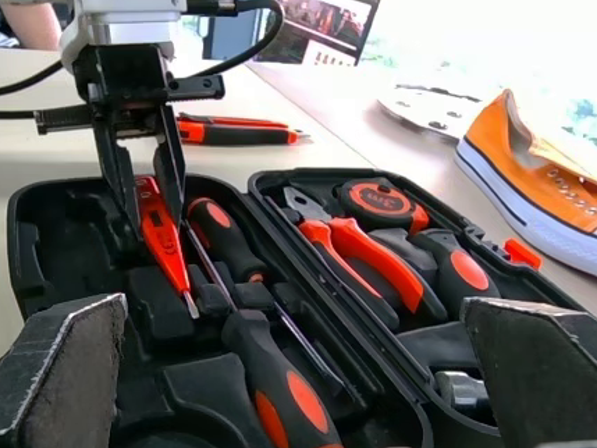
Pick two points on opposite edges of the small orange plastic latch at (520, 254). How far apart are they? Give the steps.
Actual size ≈ 2.6 cm
Edge pixels: (506, 244), (538, 267)
Apparent size = sqrt((538 - 506)^2 + (267 - 244)^2) = 39 px
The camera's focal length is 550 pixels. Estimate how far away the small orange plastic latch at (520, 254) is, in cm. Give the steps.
Depth = focal length * actual size / apparent size = 550 * 2.6 / 39 = 36.7 cm
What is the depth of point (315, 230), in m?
0.334
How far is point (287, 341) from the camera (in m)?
0.267
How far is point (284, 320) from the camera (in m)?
0.273
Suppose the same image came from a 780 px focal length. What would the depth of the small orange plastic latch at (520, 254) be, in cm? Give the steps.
Depth = focal length * actual size / apparent size = 780 * 2.6 / 39 = 52.0 cm
